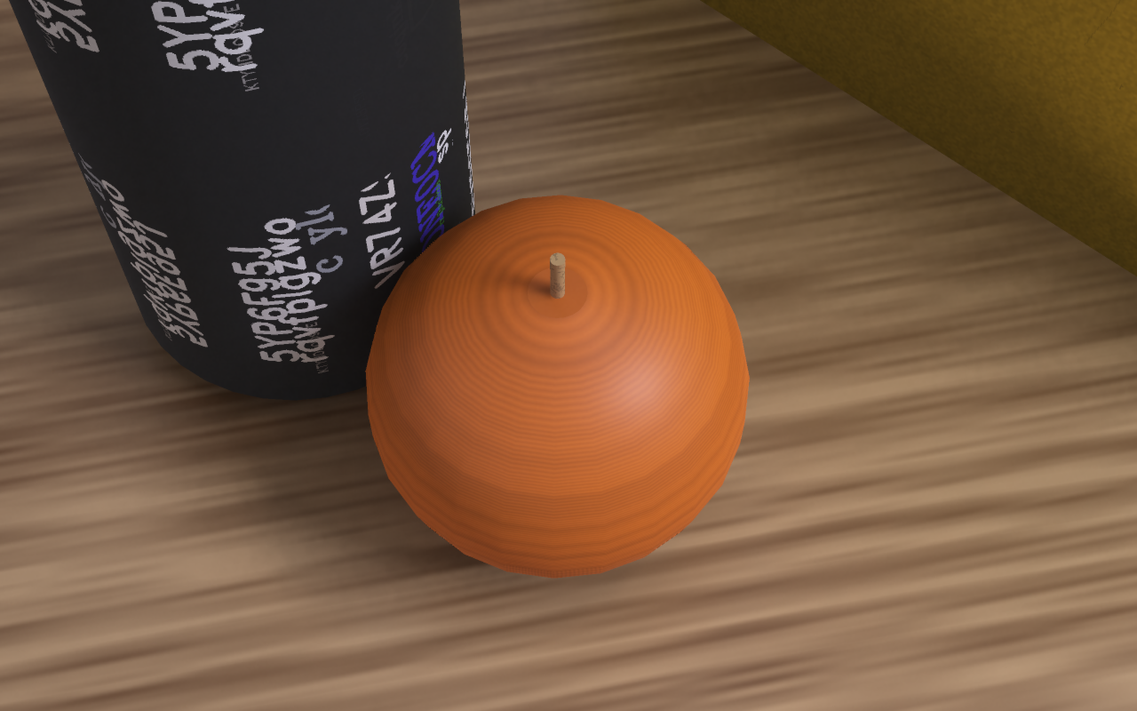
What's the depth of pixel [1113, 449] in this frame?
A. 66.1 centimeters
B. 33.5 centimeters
B.
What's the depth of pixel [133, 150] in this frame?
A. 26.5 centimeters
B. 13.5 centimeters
A.
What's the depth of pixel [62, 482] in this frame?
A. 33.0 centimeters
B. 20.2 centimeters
A.
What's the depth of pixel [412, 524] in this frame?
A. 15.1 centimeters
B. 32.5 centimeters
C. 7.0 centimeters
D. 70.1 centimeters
B.
